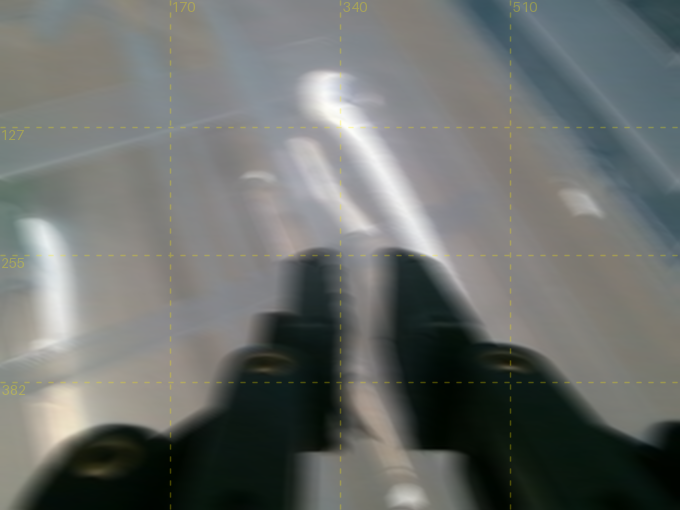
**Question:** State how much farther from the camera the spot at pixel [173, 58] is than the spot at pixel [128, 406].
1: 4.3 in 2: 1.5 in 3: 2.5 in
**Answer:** 1

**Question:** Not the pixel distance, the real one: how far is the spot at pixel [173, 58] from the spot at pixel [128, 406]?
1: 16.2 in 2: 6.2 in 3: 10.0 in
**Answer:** 3

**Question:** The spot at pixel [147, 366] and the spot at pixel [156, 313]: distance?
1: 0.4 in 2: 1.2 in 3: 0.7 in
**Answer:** 2

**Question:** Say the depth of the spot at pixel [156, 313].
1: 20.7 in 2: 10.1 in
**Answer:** 2

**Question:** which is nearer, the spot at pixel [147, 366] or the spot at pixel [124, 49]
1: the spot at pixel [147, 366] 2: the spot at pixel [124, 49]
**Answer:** 1

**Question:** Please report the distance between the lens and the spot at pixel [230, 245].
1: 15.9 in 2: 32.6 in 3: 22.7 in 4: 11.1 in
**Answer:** 4

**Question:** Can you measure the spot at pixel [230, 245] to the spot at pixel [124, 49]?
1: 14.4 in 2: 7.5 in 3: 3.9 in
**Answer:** 2

